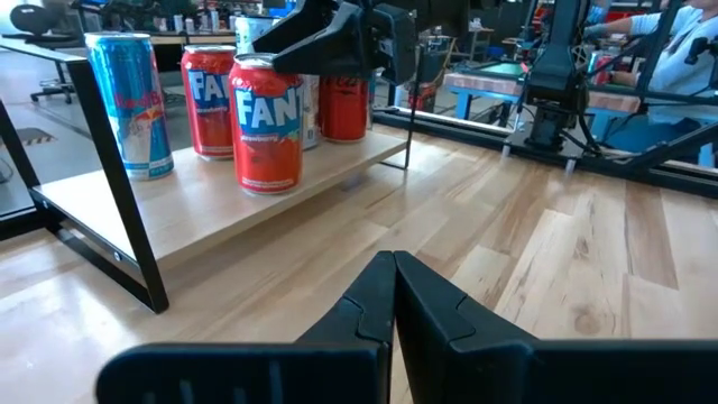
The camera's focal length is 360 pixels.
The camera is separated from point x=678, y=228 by 44 cm.
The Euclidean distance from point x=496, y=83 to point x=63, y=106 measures 473 cm.
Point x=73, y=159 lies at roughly 273 cm from the camera.
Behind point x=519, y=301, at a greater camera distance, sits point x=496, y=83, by 136 cm.
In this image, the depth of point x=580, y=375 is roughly 4 cm.
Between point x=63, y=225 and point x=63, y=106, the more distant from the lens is point x=63, y=106.
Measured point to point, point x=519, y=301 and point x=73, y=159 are 339 cm apart.
